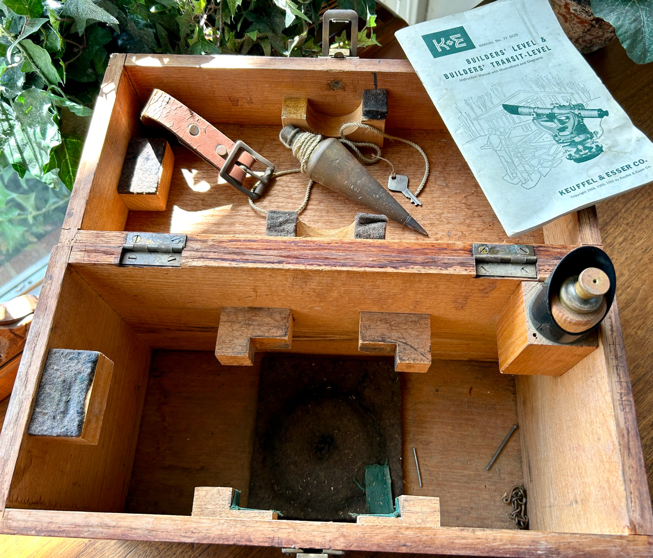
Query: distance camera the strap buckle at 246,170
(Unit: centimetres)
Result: about 71.3 centimetres
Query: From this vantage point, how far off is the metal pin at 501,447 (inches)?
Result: about 27.6 inches
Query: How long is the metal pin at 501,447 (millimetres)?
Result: about 48 millimetres
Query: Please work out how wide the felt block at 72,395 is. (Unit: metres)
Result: about 0.050 metres
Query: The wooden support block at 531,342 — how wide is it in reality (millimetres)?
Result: about 71 millimetres
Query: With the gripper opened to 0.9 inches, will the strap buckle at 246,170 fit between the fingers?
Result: nope
